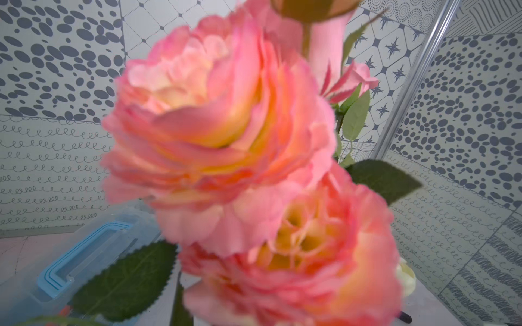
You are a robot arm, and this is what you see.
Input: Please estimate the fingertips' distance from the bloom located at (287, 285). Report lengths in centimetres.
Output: 4.1
